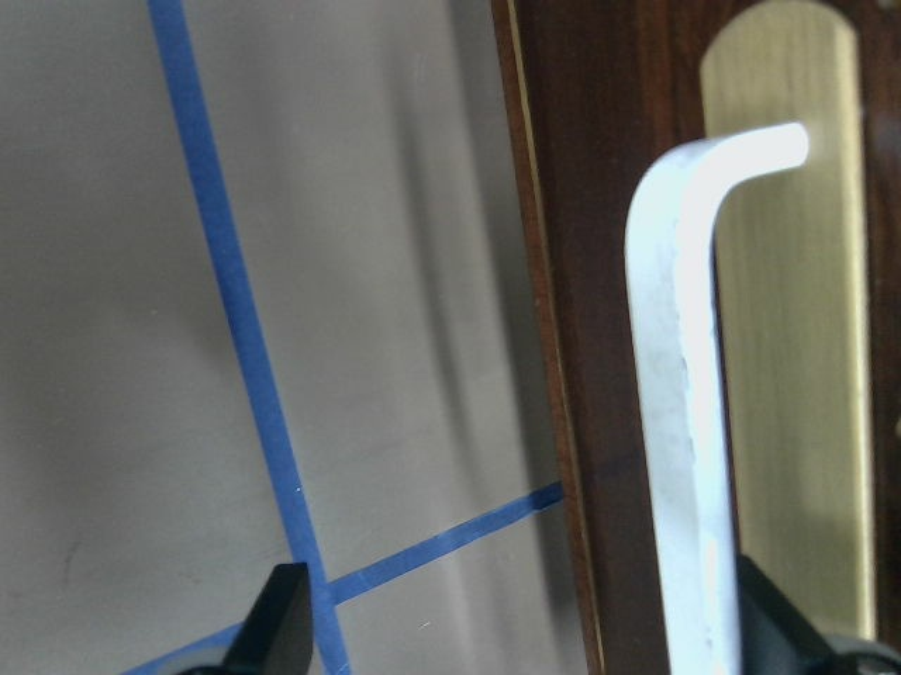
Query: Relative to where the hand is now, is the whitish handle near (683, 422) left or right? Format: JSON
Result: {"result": "right"}
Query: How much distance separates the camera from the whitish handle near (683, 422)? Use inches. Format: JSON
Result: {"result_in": 5.0}
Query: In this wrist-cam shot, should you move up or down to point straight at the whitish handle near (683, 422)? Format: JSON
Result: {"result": "up"}
